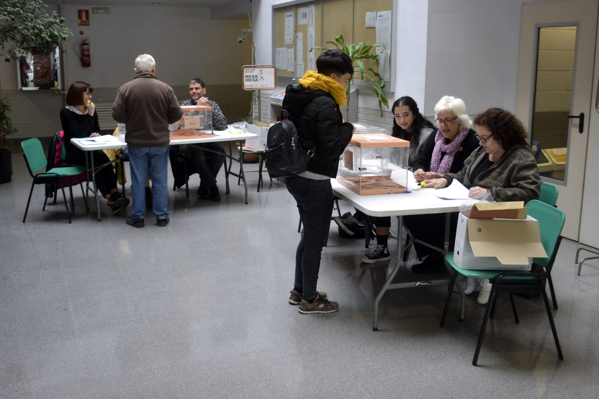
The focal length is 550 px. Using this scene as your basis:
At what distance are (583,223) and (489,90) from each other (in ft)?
5.02

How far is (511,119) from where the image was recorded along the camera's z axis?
3160mm

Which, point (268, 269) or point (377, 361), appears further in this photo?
point (268, 269)

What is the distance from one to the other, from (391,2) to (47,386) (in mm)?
4579

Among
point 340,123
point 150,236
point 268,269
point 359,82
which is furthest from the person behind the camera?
point 359,82

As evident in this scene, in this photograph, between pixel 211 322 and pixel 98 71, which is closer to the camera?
pixel 211 322

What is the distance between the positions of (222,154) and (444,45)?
8.65 ft

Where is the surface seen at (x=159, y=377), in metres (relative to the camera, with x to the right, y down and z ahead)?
(-0.68, 0.86, 2.65)

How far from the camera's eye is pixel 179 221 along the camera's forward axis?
5.32 metres

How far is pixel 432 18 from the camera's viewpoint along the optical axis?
16.5 feet

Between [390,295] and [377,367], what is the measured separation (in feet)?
3.02

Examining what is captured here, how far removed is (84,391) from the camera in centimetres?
253

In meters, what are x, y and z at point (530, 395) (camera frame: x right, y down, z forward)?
(1.04, 0.89, 2.48)

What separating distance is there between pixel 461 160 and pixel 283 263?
1.50 metres

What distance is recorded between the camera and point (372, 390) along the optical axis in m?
2.53

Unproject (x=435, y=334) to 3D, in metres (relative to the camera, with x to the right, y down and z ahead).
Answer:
(0.76, 0.76, 3.07)

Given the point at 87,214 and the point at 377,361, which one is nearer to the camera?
the point at 377,361

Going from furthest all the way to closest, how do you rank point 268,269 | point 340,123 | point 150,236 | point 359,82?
point 359,82, point 150,236, point 268,269, point 340,123

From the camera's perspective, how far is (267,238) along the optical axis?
4777 millimetres

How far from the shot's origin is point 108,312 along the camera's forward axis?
336cm

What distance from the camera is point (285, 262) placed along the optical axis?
13.7ft

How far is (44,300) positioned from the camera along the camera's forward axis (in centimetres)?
354

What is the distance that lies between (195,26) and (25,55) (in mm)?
3316
